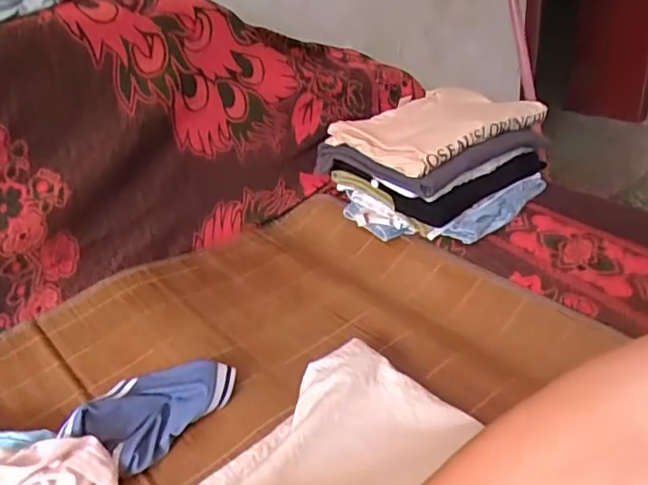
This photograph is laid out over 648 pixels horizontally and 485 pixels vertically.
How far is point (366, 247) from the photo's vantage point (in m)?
0.865

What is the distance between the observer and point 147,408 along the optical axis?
0.591 metres

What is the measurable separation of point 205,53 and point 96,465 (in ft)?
1.878

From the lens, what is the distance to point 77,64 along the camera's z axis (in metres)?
0.736

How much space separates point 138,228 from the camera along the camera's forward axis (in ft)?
2.688

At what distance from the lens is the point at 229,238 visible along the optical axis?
89.7 centimetres

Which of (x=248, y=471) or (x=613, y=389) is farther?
(x=248, y=471)

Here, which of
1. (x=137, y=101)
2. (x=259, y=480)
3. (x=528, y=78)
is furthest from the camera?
(x=528, y=78)

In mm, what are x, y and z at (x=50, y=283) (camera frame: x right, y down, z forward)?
(-364, 55, 762)

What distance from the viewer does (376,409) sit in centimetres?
55.5

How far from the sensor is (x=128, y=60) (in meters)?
0.767

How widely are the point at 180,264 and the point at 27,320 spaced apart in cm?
21.1

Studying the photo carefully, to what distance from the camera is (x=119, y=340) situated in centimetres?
69.5

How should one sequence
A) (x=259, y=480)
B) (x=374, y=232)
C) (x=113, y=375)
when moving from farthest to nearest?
(x=374, y=232)
(x=113, y=375)
(x=259, y=480)

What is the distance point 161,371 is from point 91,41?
0.434m

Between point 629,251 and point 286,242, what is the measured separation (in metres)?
0.482

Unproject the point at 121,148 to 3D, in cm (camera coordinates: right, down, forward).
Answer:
(-27.2, -12.6, 77.1)

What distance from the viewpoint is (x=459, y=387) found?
2.006ft

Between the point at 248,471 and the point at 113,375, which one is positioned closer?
the point at 248,471

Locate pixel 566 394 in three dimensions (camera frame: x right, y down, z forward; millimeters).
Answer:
(104, 65, 247)

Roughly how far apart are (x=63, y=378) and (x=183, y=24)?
19.53 inches

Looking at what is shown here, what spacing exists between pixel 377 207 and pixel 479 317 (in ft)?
0.805

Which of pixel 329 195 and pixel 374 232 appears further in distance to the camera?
pixel 329 195
